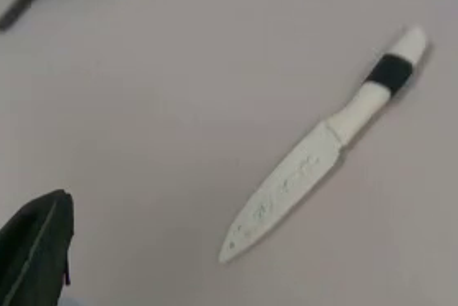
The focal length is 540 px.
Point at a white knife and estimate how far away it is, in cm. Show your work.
Location: (312, 158)
Opposite edges: (220, 253), (428, 39)
Apparent span = sqrt((428 - 220)^2 + (253 - 39)^2) = 298 px
Real span ≈ 20.0 cm
Distance = focal length * real span / apparent span = 540 * 20.0 / 298 = 36.2 cm
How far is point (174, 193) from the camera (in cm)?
36.4
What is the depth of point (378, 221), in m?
0.333
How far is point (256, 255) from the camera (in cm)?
33.9
